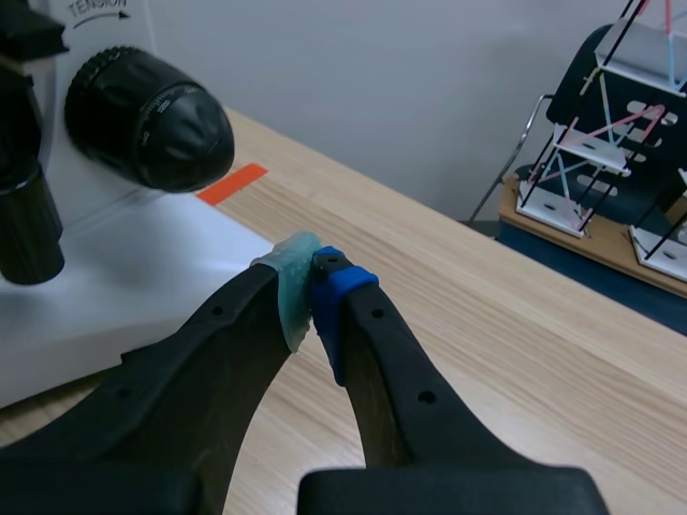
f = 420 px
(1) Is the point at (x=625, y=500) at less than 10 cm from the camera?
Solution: No
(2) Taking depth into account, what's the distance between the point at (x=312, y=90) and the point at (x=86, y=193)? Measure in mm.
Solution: 932 mm
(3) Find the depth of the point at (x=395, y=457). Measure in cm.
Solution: 6.3 cm
